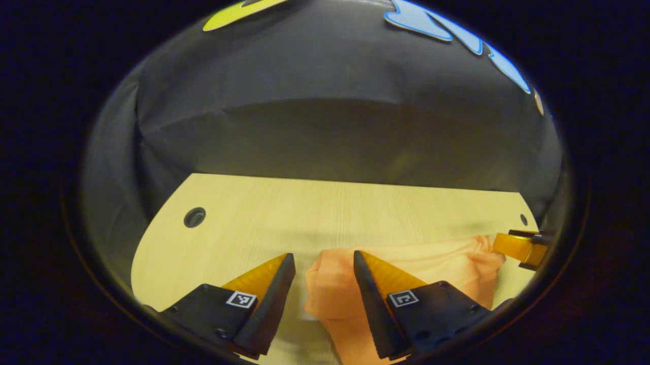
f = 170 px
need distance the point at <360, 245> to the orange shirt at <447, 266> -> ~153 mm.
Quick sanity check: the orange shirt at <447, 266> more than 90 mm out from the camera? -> Yes.
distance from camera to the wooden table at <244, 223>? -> ~252 mm.
